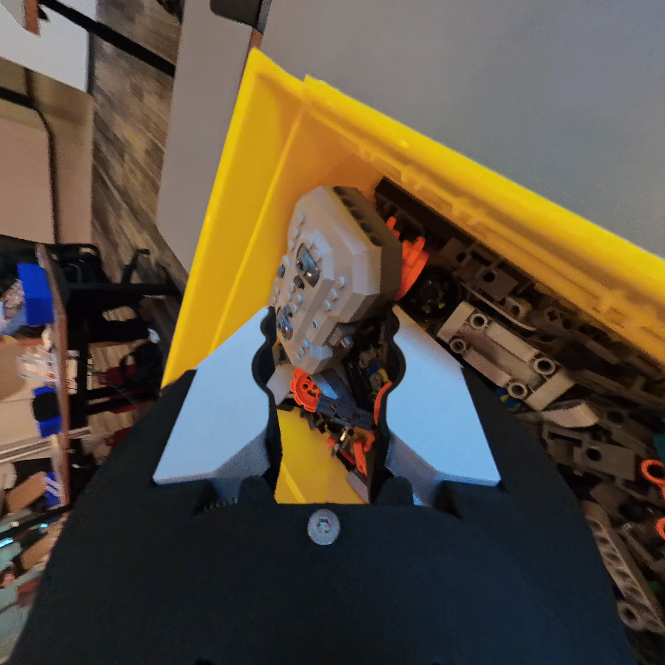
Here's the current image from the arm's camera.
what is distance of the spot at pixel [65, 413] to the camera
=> 178.3 centimetres
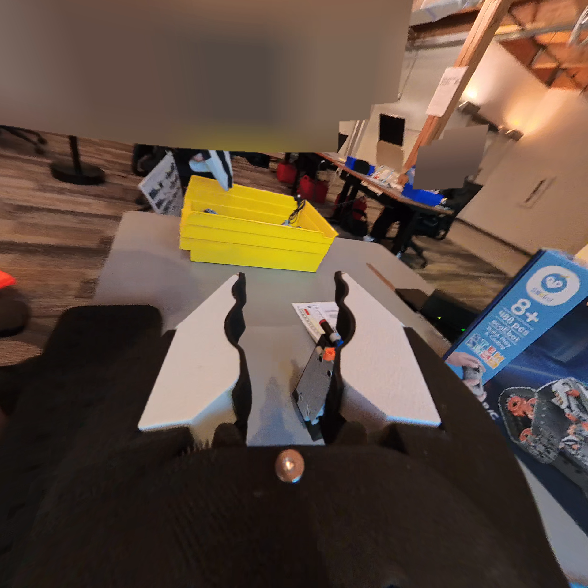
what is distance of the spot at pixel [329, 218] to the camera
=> 343.7 centimetres
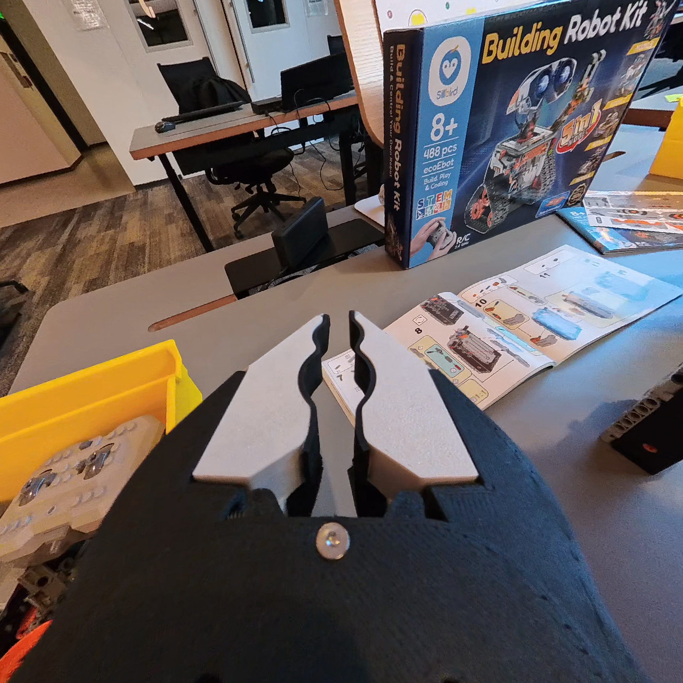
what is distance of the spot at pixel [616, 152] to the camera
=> 57.4 centimetres
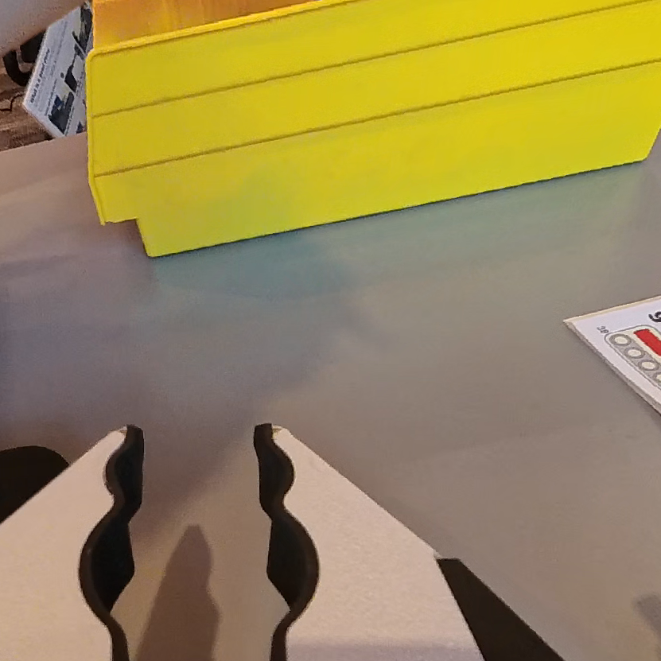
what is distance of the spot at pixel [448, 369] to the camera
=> 27.2 centimetres
